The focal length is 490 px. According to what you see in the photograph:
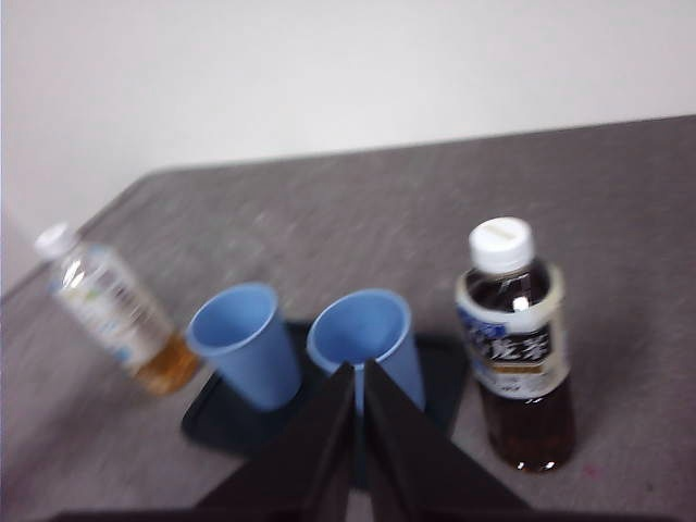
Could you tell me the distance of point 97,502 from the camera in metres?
0.459

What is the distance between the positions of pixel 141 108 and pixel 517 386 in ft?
2.971

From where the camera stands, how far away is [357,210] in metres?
0.715

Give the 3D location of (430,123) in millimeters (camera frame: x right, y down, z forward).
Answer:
(118, -219, 789)

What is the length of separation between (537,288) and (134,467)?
1.374ft

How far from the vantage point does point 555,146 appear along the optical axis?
0.694m

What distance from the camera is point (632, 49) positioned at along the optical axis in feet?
2.054

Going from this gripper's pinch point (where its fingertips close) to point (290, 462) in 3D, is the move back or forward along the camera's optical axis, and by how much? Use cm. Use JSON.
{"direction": "back", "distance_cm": 4.6}

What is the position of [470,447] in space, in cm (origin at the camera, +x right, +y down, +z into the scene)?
(9.2, 15.3, 40.1)

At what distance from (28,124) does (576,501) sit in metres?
1.223

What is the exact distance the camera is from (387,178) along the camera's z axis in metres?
0.760

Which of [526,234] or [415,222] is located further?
[415,222]

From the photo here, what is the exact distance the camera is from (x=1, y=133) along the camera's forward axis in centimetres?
112.1

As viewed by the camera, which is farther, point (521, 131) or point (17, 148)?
point (17, 148)

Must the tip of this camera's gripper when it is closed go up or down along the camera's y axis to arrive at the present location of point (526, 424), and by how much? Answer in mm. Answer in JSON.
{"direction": "down", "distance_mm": 82}

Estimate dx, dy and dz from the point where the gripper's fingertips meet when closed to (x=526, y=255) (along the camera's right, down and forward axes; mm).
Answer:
(95, -32, 153)

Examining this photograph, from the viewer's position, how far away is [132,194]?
1.006 meters

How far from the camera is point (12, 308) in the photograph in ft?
2.571

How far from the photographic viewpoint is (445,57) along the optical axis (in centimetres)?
71.1

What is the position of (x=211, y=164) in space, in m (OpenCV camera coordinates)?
(-0.295, -0.193, 0.999)

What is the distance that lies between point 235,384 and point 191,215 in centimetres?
47.8

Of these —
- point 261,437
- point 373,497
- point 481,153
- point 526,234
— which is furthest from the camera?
point 481,153

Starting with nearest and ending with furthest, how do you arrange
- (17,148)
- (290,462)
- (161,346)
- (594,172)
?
(290,462), (161,346), (594,172), (17,148)

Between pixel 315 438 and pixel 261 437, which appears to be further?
pixel 261 437

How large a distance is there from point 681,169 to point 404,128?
398 mm

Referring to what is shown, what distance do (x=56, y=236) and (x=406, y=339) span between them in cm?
32.0

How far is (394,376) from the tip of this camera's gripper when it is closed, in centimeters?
25.7
